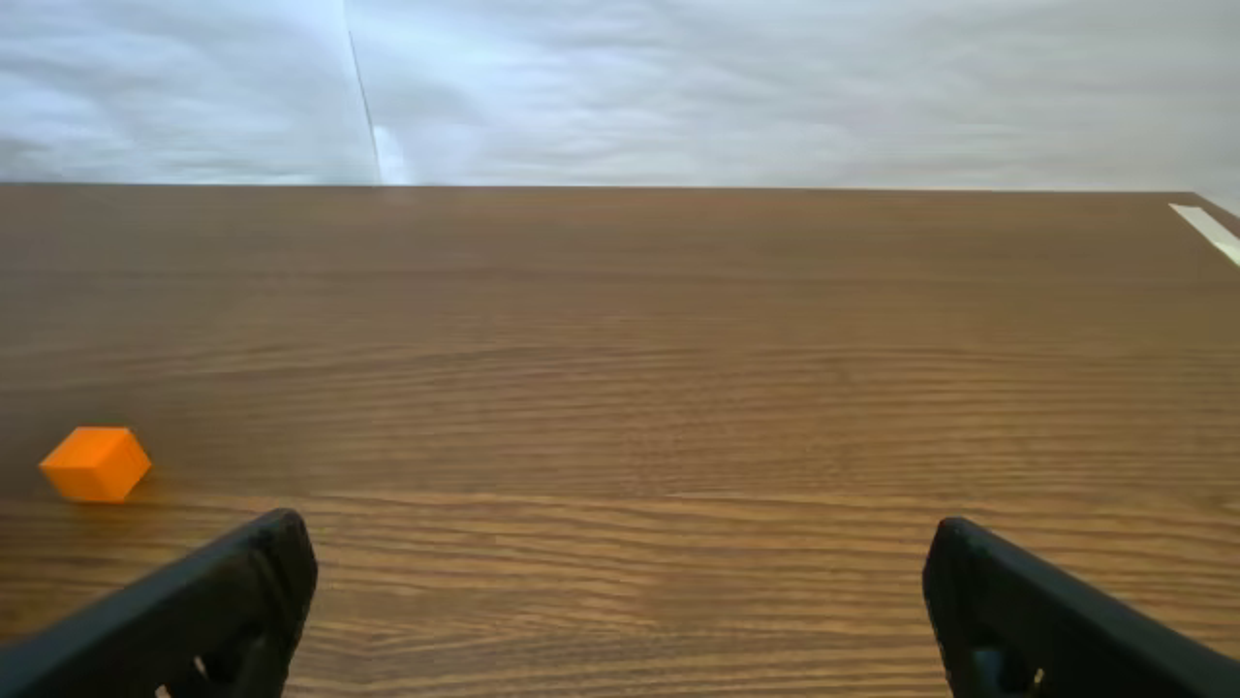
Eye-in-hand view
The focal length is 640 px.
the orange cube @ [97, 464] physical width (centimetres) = 4.2
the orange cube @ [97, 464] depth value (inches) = 11.7
